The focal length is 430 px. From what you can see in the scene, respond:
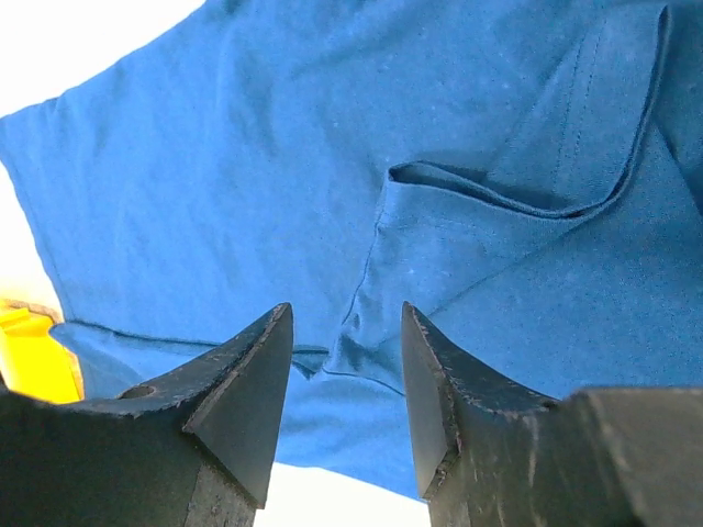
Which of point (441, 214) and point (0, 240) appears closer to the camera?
point (441, 214)

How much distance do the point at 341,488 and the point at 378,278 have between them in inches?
6.65

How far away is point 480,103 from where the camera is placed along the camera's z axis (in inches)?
7.03

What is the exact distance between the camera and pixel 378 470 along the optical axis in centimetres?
27.7

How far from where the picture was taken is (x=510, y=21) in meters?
0.16

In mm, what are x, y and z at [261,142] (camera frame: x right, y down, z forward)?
(-57, -69, 249)

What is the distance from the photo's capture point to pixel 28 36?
13.86 inches

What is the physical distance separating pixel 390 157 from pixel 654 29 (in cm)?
11.0

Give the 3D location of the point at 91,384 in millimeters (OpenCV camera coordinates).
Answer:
(-307, 141, 489)

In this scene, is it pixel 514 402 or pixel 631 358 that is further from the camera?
pixel 631 358

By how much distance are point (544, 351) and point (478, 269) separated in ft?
0.15

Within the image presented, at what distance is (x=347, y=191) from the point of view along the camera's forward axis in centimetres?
22.7

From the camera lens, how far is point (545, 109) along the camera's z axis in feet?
0.54

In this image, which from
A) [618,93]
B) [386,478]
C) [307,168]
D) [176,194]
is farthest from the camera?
[176,194]

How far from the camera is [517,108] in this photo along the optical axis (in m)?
0.17

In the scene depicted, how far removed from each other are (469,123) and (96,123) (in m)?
0.30

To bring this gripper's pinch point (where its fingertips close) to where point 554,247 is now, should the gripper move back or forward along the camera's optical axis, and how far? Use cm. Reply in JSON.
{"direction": "forward", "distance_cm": 2.6}

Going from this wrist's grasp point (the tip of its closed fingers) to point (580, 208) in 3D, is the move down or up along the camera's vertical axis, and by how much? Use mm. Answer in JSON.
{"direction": "up", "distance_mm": 38}

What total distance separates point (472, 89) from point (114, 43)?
25.9 centimetres

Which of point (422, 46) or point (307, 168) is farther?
point (307, 168)

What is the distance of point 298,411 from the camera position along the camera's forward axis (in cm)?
30.1

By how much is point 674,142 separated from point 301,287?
0.20 meters

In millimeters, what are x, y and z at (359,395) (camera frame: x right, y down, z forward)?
(-1, 83, 265)

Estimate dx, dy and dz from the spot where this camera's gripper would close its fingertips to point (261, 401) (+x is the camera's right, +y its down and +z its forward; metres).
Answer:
(-0.019, 0.017, -0.042)

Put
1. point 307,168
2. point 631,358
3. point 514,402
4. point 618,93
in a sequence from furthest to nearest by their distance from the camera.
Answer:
point 307,168
point 631,358
point 618,93
point 514,402

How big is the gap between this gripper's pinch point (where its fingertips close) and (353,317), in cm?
10.0

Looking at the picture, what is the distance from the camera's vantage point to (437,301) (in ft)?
0.71
